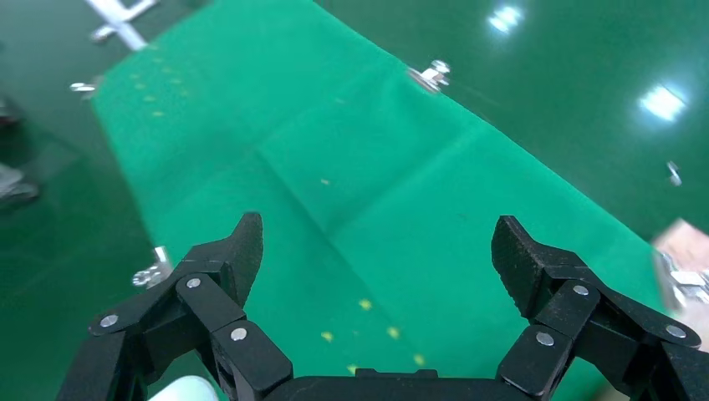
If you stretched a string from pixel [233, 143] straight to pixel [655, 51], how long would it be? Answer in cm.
The distance is about 72.5cm.

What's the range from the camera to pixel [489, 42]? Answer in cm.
64.5cm.

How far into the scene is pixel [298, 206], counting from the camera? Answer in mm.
The depth is 618mm.

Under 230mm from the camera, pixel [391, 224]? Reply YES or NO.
NO

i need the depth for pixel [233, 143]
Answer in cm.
72.0cm from the camera.

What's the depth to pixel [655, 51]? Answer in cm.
Depth: 54.7cm.

